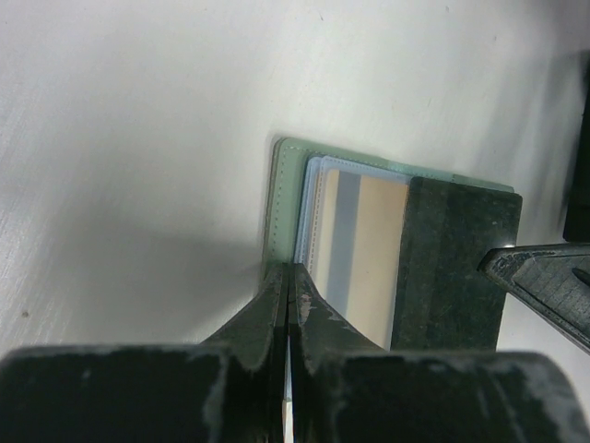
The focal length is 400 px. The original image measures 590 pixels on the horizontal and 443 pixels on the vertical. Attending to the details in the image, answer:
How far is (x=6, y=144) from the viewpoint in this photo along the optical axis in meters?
0.104

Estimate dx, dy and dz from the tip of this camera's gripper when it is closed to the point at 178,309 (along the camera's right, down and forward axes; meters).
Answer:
(-0.037, 0.010, -0.017)

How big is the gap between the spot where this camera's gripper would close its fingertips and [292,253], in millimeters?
9

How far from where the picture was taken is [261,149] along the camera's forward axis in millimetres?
145

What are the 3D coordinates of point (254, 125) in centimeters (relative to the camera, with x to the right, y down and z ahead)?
(-1.4, -3.5, 14.4)

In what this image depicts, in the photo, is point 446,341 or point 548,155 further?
point 548,155

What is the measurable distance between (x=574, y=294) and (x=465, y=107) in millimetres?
105

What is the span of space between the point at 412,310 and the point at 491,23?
0.538 ft

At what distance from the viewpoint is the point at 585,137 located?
28.5 centimetres

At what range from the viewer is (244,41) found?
0.456ft

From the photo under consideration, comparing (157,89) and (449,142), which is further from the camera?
(449,142)

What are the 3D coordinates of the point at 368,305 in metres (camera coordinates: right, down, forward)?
(0.032, 0.036, 0.173)

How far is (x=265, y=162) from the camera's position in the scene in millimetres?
147

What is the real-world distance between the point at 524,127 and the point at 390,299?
15.0 centimetres

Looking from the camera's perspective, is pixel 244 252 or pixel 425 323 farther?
pixel 425 323

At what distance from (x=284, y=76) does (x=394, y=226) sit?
8.0 centimetres

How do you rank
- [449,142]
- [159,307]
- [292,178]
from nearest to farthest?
[159,307]
[292,178]
[449,142]

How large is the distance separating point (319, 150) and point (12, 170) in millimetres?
102

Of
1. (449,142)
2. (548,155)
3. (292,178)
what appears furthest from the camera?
(548,155)

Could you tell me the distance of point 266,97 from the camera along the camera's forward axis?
0.145 metres

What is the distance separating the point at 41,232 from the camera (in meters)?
0.110

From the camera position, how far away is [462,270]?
0.648 feet

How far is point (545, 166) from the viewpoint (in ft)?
0.862

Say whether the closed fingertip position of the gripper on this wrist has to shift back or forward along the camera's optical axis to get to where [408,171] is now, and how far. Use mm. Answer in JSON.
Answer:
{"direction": "forward", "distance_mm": 39}

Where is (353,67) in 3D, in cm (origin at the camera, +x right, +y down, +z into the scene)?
(2.4, -6.4, 16.7)

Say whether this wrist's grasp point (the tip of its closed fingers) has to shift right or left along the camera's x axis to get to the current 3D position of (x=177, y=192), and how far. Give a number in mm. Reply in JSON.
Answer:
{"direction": "left", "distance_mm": 36}
